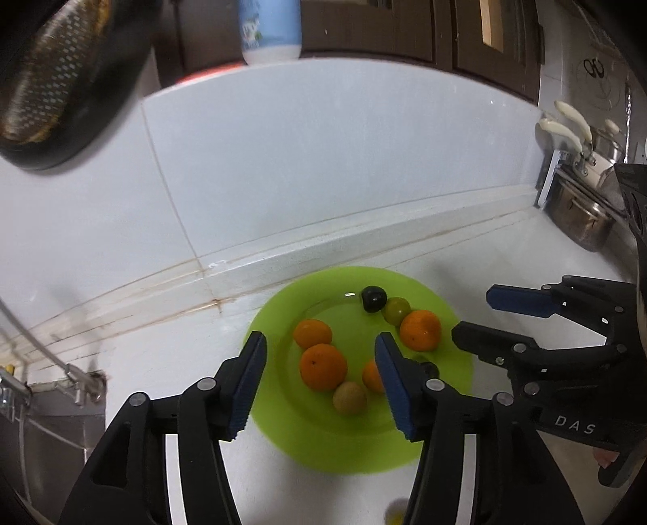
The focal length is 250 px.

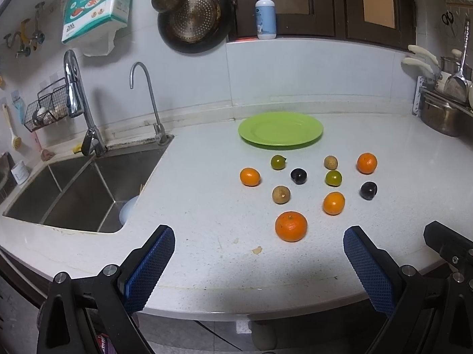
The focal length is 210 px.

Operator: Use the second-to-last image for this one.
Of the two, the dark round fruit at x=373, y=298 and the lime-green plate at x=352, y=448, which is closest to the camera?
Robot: The lime-green plate, it seems.
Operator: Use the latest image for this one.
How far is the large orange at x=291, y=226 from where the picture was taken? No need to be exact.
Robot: The camera is 10 in from the large orange at x=291, y=226.
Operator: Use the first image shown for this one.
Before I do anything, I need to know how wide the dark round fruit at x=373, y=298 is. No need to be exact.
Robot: It measures about 1 in.
